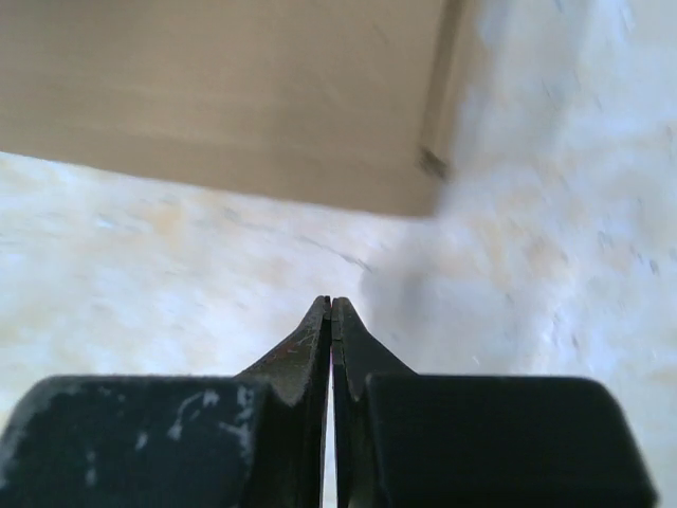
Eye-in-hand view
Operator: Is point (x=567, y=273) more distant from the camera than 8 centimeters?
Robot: Yes.
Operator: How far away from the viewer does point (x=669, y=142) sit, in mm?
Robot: Point (x=669, y=142) sits about 155 millimeters away.
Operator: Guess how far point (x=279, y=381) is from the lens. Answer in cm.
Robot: Approximately 7.7 centimeters.
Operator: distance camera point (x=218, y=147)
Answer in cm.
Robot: Approximately 20.2 centimeters.
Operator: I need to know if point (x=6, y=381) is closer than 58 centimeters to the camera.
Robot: Yes.
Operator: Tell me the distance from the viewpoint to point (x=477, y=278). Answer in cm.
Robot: That's 17.5 centimeters.
